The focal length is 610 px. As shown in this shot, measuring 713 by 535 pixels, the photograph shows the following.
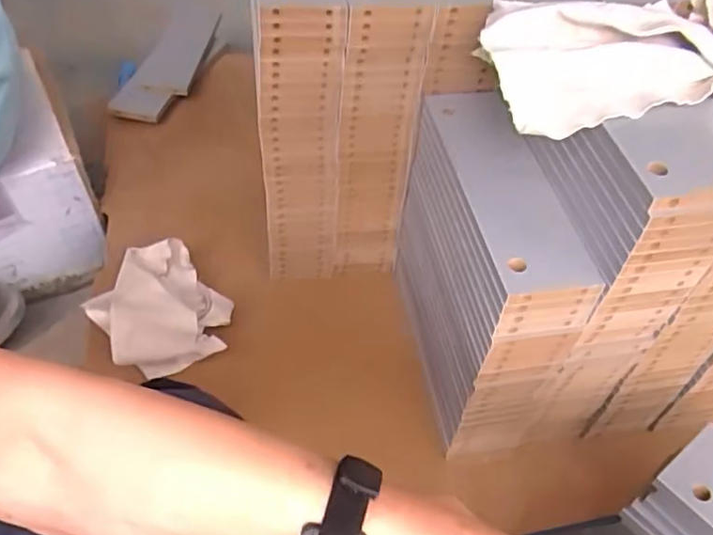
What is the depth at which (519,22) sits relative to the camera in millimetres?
522

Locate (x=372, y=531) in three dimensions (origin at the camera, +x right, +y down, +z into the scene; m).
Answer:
(0.009, 0.136, 0.311)

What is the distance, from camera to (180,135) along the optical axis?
98.7 centimetres

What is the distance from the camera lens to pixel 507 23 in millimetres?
526

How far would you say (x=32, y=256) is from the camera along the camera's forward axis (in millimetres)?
914

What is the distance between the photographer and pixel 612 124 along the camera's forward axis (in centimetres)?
47.0

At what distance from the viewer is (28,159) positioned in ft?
2.609

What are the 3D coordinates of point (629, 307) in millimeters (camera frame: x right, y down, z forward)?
(226, 33, 498)

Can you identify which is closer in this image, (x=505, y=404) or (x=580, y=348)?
(x=580, y=348)

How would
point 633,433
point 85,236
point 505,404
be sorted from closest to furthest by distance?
point 505,404 → point 633,433 → point 85,236

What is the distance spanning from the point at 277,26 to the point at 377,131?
151 mm

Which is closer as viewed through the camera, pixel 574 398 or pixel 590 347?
pixel 590 347

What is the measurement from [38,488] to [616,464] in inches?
24.79

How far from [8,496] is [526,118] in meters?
0.417

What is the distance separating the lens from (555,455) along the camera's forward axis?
0.703 m

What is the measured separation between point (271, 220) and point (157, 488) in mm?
465

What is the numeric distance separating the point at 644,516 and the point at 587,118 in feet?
1.077

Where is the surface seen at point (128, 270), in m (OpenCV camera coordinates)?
(-0.285, 0.004, 0.781)

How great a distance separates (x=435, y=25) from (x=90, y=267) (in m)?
0.658

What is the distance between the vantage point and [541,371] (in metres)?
0.549

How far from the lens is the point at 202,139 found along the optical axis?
3.145 ft

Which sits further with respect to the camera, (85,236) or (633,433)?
(85,236)

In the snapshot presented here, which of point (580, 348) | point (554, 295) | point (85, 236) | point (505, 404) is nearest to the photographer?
point (554, 295)
